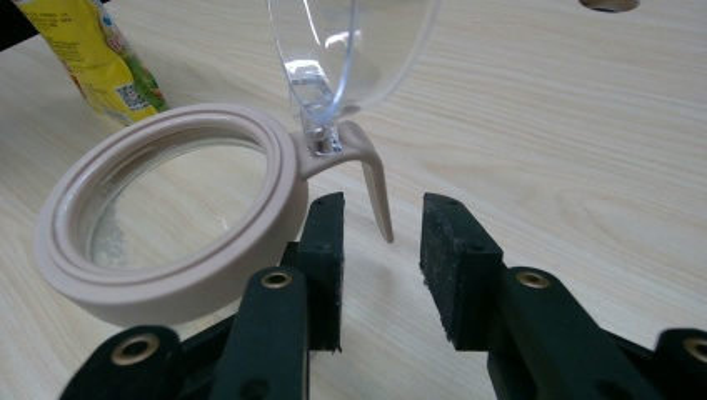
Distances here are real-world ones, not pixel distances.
How much distance lies between the point at (524, 257) and the point at (551, 245), point to point?
Answer:
Around 0.6 inches
I'd like to know which is nearer the camera: the point at (567, 149) or the point at (666, 295).
Answer:
The point at (666, 295)
Need depth of the point at (274, 245) from the camera.
Answer:
Around 3.8 inches
What's the camera depth reading for the point at (524, 257)?
Answer:
Around 7.2 inches
Estimate the camera's range to the point at (551, 245).
Answer:
Around 7.3 inches
Tell me the distance from the viewpoint to the point at (501, 339).
Answer:
Around 2.9 inches
distance camera the point at (454, 292)
Answer:
Around 3.1 inches
What's the spatial distance between the point at (454, 292) and the point at (567, 149)?
Answer:
Around 7.6 inches
